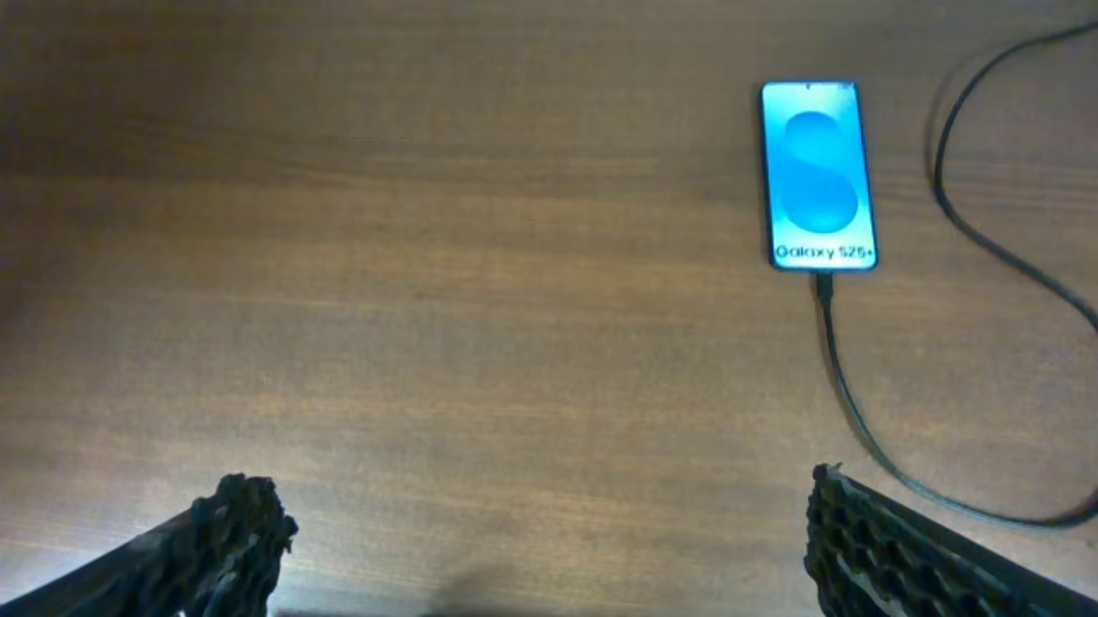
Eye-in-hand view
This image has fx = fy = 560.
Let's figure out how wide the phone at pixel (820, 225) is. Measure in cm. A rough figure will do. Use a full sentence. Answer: The estimated width of the phone at pixel (820, 225) is 8 cm.
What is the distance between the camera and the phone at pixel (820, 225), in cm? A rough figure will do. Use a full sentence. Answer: The camera sees the phone at pixel (820, 225) at a depth of 41 cm.
